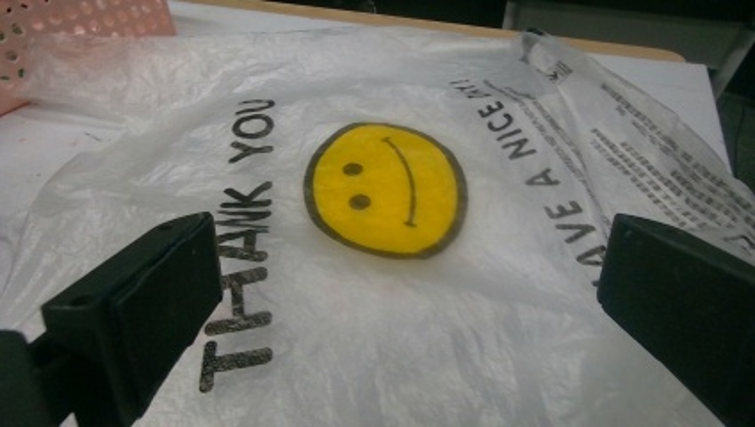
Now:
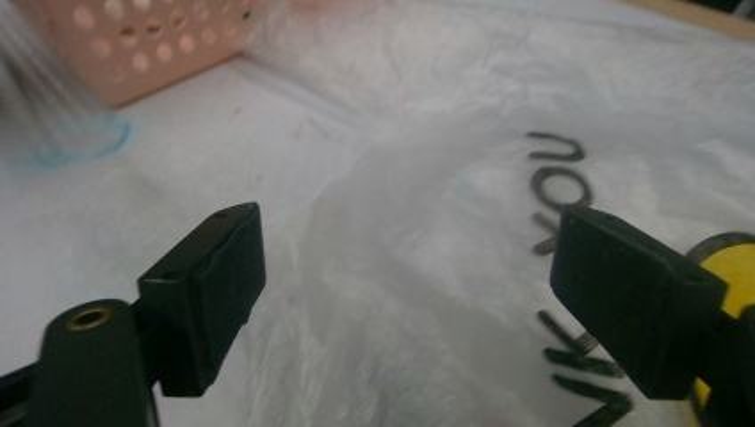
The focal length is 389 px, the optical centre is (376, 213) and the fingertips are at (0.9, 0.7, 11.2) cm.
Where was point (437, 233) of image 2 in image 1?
[164, 166]
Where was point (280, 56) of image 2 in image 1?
[54, 93]
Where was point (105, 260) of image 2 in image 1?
out of view
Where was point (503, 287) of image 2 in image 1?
[203, 182]
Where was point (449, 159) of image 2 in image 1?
[181, 127]
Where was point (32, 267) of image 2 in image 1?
out of view
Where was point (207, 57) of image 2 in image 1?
out of view
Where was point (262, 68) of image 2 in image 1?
[46, 109]
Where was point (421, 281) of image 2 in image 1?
[148, 193]
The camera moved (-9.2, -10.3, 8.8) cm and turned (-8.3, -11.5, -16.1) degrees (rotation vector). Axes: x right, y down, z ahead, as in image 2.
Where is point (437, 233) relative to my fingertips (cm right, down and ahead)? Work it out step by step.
In image 1: (164, 166)
Lens distortion: small
With the camera's turn undone = (164, 166) rotated by (8.3, 11.5, 16.1) degrees = (277, 69)
Parallax in y = 69 − 233 = -164 px
Pixels from centre = 69 − 213 = -144 px
Depth = (focal length × move down − pixels from centre × move ahead) ÷ parallax = (389 × (-10.3) − (-144) × 8.8) ÷ (-164) = (-4006.7 − (-1267.2)) ÷ (-164) = -2739.5 ÷ (-164) = 16.7 cm
Right of the camera = (x − centre x) × depth ÷ focal length = (437 − 376) × 16.7 ÷ 389 = 2.6 cm
Down from the camera = (y − centre y) × depth ÷ focal length = (233 − 213) × 16.7 ÷ 389 = 0.9 cm
From the fingertips = (right, down, depth) − fingertips = (2.6, 0.9, 16.7) − (0.9, 0.7, 11.2) = (1.7, 0.2, 5.5) cm
Would the fingertips close on that exact spot? no
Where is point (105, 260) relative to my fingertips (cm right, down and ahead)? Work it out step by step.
In image 1: out of view, so can't triangulate
Depth by eye ≈ 16.6 cm
Right of the camera ≈ -11.7 cm
Down from the camera ≈ 2.1 cm
From the fingertips = (right, down, depth) − fingertips = (-11.7, 2.1, 16.6) − (0.9, 0.7, 11.2) = (-12.6, 1.4, 5.4) cm
Would the fingertips close on that exact spot? no
